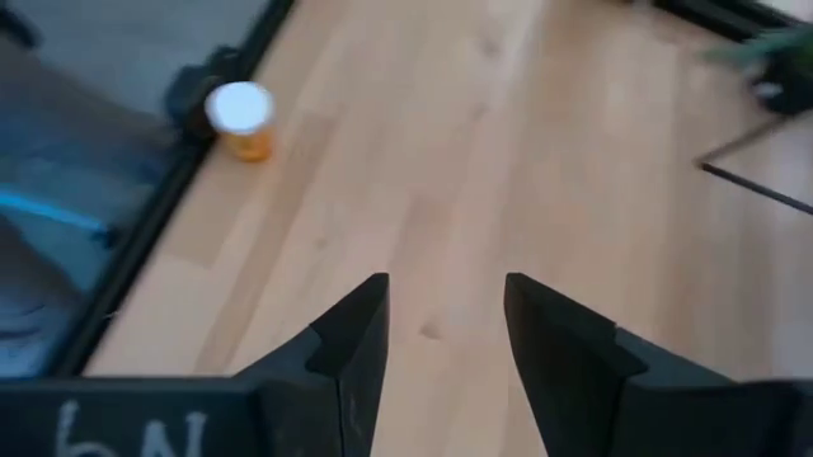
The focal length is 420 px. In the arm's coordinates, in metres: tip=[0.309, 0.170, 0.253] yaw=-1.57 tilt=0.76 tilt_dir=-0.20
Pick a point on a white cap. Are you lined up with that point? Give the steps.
White cap: pixel (241, 100)
Where the gripper would land if lowered straight down: (357, 363)
Error right in the picture ≈ -0.109 m
Error up in the picture ≈ 0.196 m
Picture right, in the arm's axes = (cos(yaw), sin(yaw)) = (cos(-1.57), sin(-1.57)) = (0.001, -1.000)
Picture up, in the arm's axes = (-sin(yaw), cos(yaw)) = (1.000, 0.001)
Move = error right × picture right + error up × picture up = -0.109 × (0.001, -1.000) + 0.196 × (1.000, 0.001) = (0.196, 0.109) m
Target = tip + move = (0.309, 0.170) + (0.196, 0.109) = (0.505, 0.279) m
Length of the move = √(0.196² + 0.109²) = 0.224 m
Lined up (within 0.02 m)? 0.224 ≥ 0.02, so no
